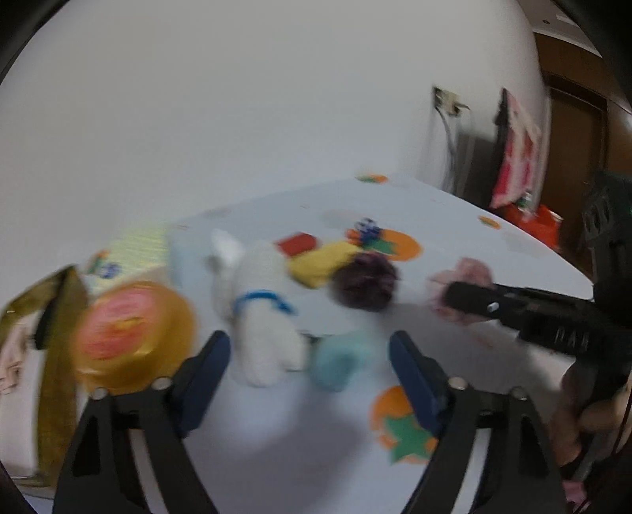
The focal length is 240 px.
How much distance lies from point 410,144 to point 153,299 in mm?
724

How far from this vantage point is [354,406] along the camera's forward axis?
0.14 metres

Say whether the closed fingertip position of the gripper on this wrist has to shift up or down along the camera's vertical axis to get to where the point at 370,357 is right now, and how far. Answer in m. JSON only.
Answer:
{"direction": "down", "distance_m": 0.031}

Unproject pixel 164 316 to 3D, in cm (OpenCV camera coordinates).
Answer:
(-9.7, 3.0, 14.1)

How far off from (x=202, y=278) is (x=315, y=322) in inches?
5.61

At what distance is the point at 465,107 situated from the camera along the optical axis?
57.2cm

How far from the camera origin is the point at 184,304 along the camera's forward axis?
162 mm

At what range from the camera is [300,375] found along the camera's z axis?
0.532 feet

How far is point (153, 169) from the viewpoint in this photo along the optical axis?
328 mm

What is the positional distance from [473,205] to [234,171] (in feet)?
1.65

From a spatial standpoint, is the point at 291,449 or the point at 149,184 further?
the point at 149,184

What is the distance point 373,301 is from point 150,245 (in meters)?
0.23

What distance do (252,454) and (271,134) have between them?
0.48 metres

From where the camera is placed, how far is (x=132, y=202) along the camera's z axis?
1.100 feet

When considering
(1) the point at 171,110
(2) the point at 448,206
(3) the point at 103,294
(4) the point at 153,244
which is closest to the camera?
(3) the point at 103,294

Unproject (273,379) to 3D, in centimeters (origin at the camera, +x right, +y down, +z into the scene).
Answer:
(-2.4, 7.5, 15.5)

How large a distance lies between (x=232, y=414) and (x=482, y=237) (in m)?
0.41

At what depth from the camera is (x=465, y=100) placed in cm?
59.6

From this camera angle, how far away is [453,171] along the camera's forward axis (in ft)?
2.45

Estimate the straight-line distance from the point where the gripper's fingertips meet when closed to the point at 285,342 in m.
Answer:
0.04

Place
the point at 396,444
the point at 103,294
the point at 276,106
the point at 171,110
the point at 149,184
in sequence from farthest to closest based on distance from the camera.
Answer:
the point at 276,106
the point at 149,184
the point at 171,110
the point at 103,294
the point at 396,444

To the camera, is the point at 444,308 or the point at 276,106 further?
the point at 276,106

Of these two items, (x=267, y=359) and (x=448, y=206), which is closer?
(x=267, y=359)

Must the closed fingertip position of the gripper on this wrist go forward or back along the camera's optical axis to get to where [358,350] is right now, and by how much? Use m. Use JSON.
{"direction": "forward", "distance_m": 0.019}

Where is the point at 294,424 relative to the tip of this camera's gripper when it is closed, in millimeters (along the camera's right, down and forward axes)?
(-9, 62, 1)

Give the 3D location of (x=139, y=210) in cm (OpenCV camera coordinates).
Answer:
(-30.7, -11.1, 35.1)

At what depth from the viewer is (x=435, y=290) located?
15.7cm
